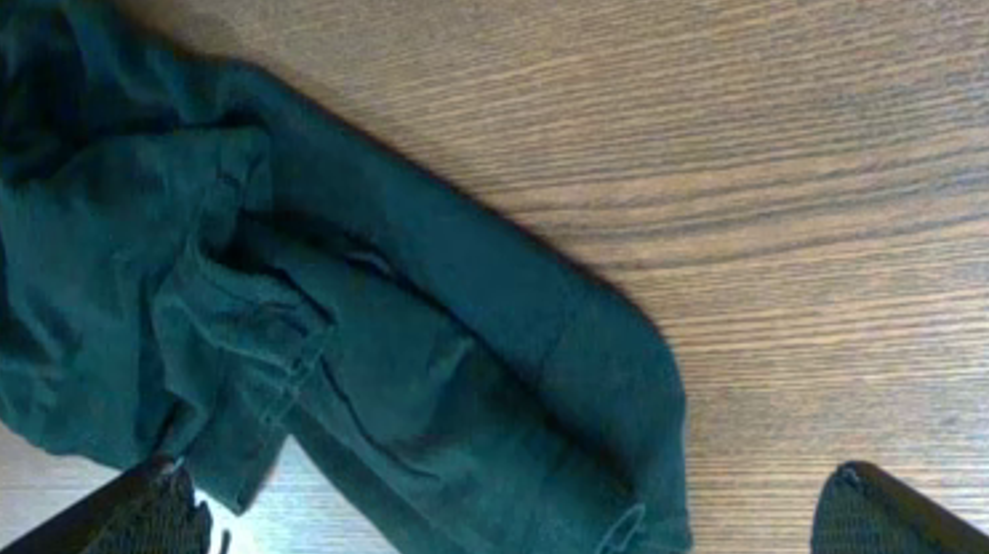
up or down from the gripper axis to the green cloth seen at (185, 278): Down.
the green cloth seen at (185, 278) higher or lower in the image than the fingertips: Higher.
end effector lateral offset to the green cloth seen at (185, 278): 12 centimetres left.
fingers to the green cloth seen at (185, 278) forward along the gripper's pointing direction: 20 centimetres.
